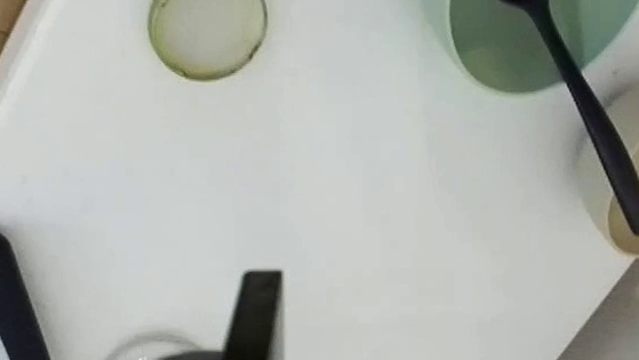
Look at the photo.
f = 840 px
* **measured depth of the surface at 621,340:** 1.006 meters
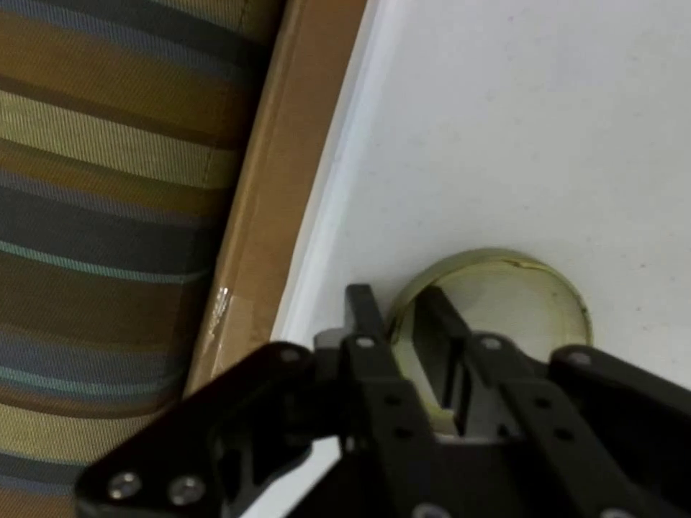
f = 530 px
* **measured depth of the surface at 52,322:** 0.216 meters
